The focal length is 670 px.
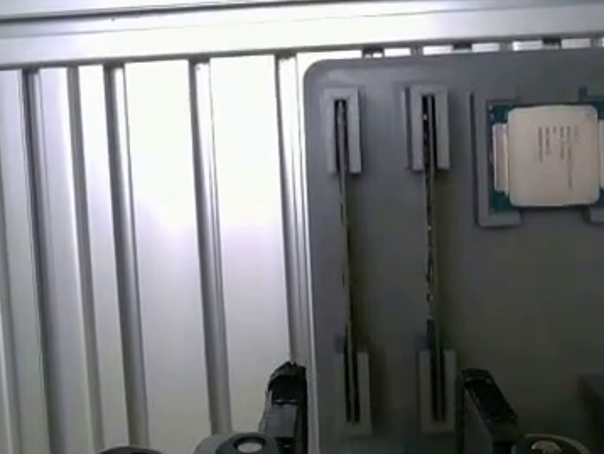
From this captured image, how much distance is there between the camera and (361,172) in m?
0.289

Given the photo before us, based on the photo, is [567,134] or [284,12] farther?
[284,12]

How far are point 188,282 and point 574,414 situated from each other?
0.183m

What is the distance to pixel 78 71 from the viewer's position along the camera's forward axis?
303 mm

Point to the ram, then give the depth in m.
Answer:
(348, 264), 0.283 m

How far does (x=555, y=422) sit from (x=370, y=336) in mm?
91

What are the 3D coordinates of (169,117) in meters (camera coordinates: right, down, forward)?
(-0.060, -0.050, 0.303)

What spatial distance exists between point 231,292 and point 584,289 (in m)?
0.157

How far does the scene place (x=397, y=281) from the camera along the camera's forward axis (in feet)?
0.961

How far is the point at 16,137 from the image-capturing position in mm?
307

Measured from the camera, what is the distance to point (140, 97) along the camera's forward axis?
30.2cm

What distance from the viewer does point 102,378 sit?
0.317 metres

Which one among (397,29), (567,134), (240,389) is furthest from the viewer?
(240,389)

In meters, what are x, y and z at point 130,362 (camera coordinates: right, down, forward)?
(-0.080, 0.063, 0.316)

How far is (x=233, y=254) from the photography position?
1.007 feet

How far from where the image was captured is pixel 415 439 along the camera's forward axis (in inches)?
11.81

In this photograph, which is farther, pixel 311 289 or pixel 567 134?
pixel 311 289

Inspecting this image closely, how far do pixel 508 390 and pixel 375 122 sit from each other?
0.133 metres
